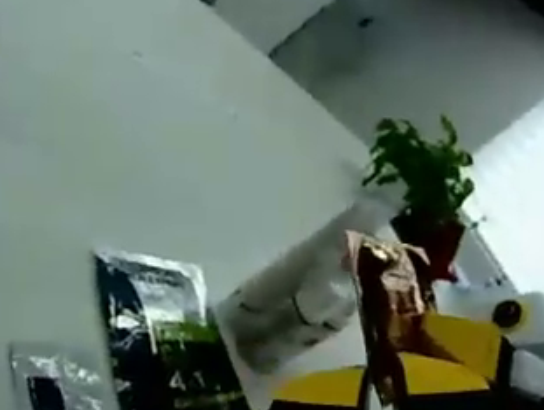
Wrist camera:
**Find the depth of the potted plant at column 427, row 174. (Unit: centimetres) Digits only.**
96.8

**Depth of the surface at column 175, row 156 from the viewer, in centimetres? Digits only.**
46.0

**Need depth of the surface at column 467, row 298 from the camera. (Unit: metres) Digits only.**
1.135

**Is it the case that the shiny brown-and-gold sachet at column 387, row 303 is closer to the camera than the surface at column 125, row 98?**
Yes

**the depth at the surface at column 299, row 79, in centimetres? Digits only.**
342.8

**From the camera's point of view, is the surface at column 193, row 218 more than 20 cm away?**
Yes

